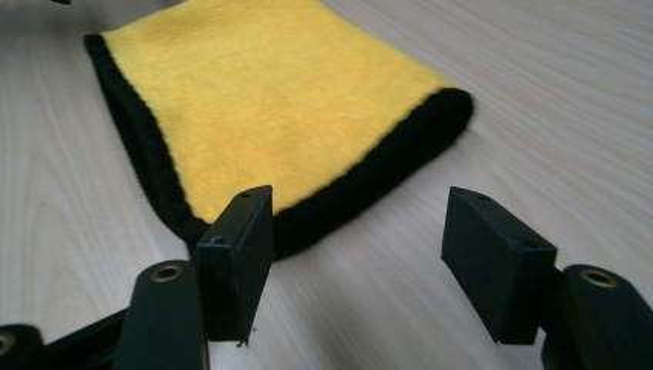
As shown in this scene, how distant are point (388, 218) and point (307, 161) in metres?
0.047

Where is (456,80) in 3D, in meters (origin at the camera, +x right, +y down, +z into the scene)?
(0.080, -0.064, 0.205)

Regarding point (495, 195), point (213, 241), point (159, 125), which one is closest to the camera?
point (213, 241)

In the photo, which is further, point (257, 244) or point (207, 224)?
point (207, 224)

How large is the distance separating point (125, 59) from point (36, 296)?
0.146m

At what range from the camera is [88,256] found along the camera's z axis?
148mm

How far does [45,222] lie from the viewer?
6.32 inches

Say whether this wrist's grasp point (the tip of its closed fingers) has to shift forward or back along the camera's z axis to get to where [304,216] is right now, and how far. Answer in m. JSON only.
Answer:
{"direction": "forward", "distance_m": 0.031}

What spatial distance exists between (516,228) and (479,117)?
0.416ft

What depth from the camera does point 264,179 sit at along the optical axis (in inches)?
6.13

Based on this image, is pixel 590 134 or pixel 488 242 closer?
pixel 488 242

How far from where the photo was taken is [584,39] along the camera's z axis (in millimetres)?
224

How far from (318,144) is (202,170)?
0.189 feet

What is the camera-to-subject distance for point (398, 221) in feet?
0.495

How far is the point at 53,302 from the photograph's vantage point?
137 mm

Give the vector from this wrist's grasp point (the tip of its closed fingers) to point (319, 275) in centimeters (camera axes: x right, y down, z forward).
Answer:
(-1.1, 3.1, 2.6)

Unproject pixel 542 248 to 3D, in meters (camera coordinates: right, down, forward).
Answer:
(0.044, 0.013, 0.068)

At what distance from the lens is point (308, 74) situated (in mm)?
202

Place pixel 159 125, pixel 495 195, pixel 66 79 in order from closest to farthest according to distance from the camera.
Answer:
1. pixel 495 195
2. pixel 159 125
3. pixel 66 79

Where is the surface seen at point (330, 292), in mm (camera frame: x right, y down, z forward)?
(2, 43, 134)

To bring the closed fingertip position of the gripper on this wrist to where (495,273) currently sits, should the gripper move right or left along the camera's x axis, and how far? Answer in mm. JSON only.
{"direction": "right", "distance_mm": 30}

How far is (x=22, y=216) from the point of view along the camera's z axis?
163 mm

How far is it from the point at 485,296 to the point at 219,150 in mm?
135

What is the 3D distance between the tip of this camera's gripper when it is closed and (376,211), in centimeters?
4.5

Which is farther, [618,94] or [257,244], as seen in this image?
[618,94]

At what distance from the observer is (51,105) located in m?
0.214

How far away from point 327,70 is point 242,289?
16.3 cm
